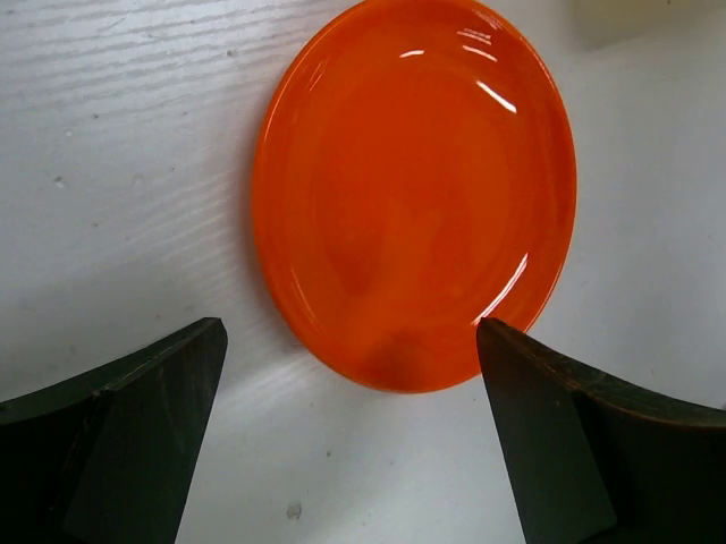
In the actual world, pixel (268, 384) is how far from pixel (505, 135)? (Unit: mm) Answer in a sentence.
The distance from pixel (268, 384) to pixel (505, 135) is 140 millimeters.
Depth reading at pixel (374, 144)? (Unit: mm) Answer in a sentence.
Pixel (374, 144) is at a depth of 162 millimeters.
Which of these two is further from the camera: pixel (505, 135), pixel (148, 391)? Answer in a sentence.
Of the two, pixel (505, 135) and pixel (148, 391), the farther is pixel (505, 135).
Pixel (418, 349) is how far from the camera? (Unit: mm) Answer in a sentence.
Measured from the camera, pixel (418, 349) is 183 millimeters away.
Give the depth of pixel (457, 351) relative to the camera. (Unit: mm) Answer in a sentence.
Measured from the camera, pixel (457, 351) is 193 millimeters away.
